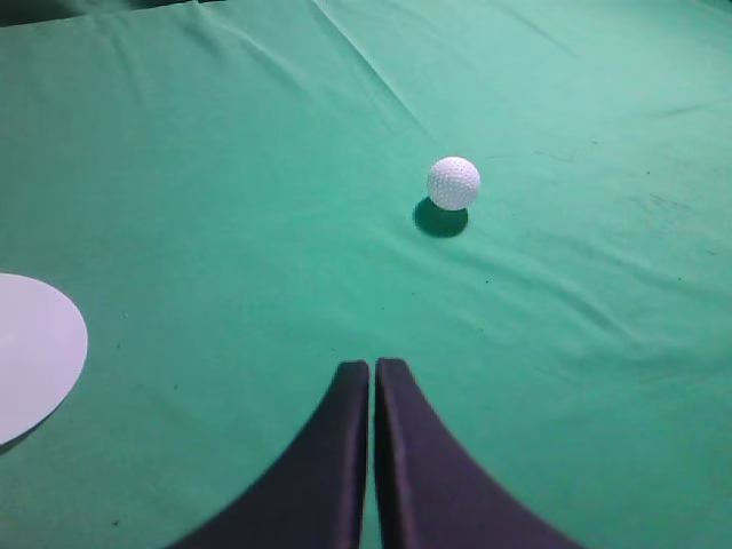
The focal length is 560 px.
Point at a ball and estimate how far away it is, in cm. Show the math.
Location: (453, 182)
Opposite edges: (454, 157), (454, 211)
Size in the image = 211 - 157 = 54 px
True size ~ 4.0 cm
Distance from the camera = focal length * true size / size in the image = 560 * 4.0 / 54 = 41.5 cm
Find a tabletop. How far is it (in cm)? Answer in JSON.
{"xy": [228, 170], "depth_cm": 44.6}
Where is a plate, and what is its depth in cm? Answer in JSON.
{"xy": [36, 350], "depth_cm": 32.0}
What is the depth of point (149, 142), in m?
0.462
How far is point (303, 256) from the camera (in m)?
0.391
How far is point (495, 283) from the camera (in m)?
0.390
